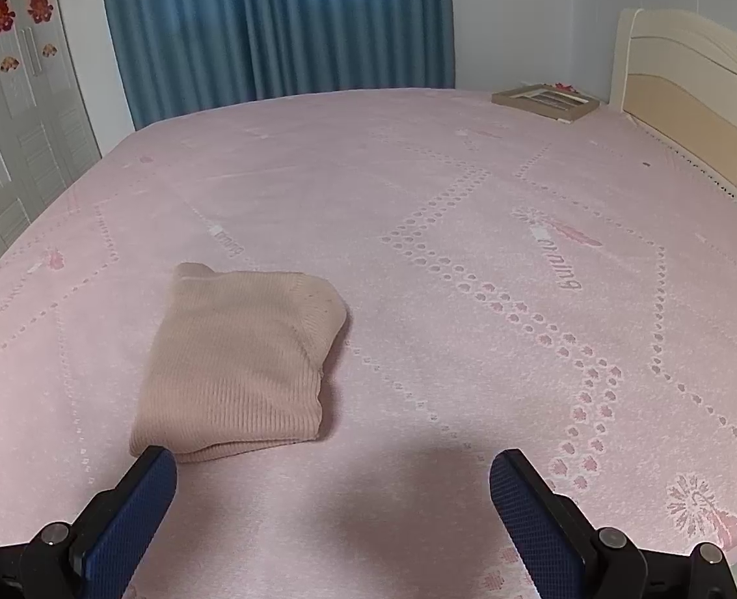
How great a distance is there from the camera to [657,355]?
17.48 inches

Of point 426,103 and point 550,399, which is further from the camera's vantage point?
point 426,103

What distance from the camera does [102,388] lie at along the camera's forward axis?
42.1 cm

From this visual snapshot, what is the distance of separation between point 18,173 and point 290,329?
2037 millimetres

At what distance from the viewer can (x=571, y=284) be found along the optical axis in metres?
0.557

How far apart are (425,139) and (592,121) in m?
0.854

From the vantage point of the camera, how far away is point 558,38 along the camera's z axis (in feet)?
6.044

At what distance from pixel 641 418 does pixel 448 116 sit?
1.133 m

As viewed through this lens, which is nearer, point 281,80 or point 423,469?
point 423,469

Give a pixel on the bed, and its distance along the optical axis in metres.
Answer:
(522, 321), 0.498 metres

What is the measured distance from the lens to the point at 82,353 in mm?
470

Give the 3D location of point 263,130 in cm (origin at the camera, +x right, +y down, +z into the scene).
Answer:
(-32.1, -54.4, 117.3)

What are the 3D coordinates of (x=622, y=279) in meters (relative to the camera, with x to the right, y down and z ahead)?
(0.419, -0.043, 0.570)

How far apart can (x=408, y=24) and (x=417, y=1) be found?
0.496 feet

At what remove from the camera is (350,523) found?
297mm

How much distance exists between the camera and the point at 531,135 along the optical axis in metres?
1.118

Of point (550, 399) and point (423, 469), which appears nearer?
point (423, 469)

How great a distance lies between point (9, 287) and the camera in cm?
63.2
